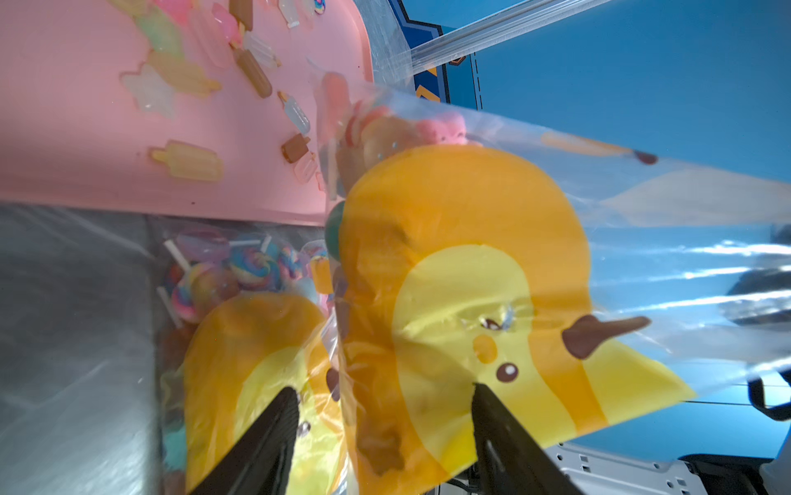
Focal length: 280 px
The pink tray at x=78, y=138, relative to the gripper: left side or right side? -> left
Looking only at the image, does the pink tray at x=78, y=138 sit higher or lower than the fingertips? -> higher
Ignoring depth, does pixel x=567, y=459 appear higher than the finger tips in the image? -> no
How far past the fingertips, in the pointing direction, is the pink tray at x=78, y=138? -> 5.0 centimetres
